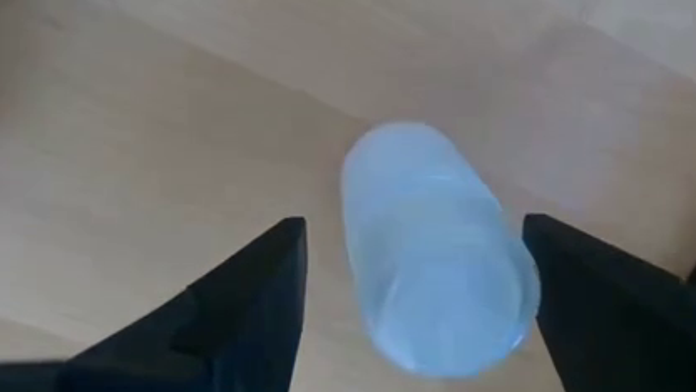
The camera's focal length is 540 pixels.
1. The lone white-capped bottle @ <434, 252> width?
Best guess: 3.1 cm.
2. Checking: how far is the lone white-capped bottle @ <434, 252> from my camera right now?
Maybe 9.2 cm.
